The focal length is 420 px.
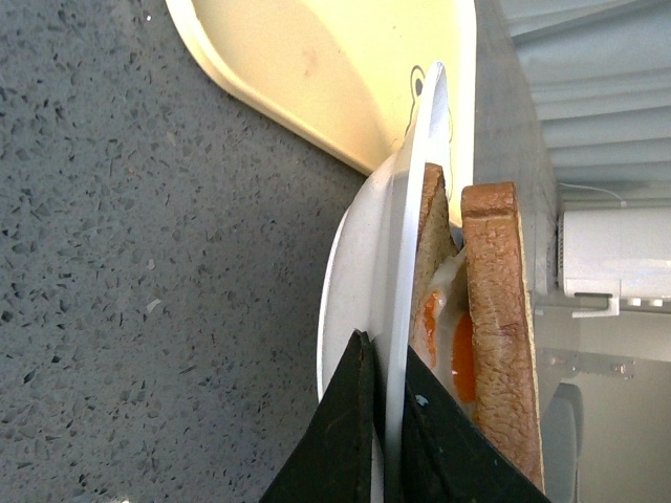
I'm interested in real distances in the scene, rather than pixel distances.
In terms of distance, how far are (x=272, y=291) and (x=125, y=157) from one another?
7.1 cm

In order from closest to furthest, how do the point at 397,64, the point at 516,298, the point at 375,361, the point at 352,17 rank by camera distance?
the point at 375,361 → the point at 516,298 → the point at 352,17 → the point at 397,64

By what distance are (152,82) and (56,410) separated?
0.09 metres

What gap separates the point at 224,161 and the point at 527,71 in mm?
708

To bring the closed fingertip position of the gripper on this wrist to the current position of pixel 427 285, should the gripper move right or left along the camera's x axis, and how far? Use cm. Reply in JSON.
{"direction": "right", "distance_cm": 2.2}

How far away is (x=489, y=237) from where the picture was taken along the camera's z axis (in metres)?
0.13

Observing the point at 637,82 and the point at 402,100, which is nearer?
the point at 402,100

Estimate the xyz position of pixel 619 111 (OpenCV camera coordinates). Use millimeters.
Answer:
(543, -278, 791)

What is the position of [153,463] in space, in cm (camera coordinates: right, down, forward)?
(-5.3, 6.1, 12.1)

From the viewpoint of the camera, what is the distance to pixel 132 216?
11.7 cm

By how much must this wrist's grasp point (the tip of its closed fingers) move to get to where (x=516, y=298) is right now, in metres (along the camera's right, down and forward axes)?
(0.044, -0.009, 0.019)

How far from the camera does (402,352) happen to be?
0.08 m

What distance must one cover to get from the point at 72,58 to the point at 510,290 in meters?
0.13

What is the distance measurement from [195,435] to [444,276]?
96mm

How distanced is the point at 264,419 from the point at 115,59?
0.13m

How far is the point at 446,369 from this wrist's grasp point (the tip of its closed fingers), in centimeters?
4.1

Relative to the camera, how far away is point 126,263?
0.379 ft

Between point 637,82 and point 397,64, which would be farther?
point 637,82

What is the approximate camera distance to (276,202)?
0.536 ft

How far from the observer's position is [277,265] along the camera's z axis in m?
0.16

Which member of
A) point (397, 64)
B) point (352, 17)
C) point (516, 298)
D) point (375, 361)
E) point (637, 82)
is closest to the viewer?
point (375, 361)

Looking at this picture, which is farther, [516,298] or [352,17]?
[352,17]

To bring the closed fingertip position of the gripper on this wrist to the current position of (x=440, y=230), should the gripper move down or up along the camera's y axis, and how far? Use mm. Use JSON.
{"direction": "up", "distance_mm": 31}

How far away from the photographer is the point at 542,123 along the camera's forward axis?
2.978 ft

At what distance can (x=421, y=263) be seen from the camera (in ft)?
0.45

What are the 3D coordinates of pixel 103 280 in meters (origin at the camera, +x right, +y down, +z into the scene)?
(-0.062, 0.006, 0.111)

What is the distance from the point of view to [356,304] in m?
0.11
